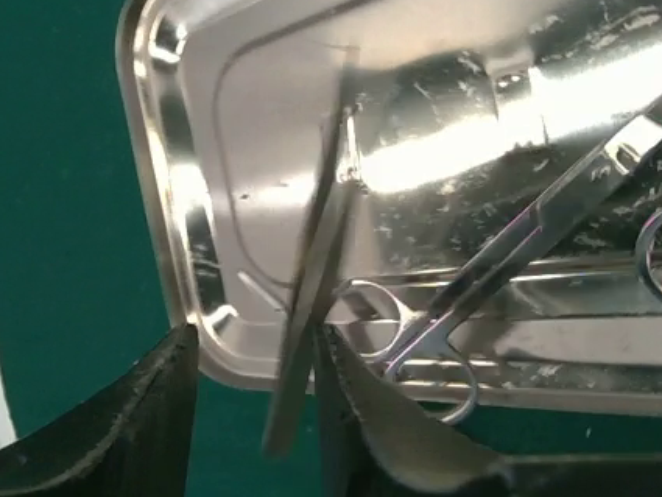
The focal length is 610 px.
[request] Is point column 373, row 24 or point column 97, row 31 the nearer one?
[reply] Point column 373, row 24.
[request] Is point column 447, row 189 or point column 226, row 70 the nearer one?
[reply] Point column 447, row 189.
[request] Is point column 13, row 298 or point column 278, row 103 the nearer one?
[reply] Point column 278, row 103.
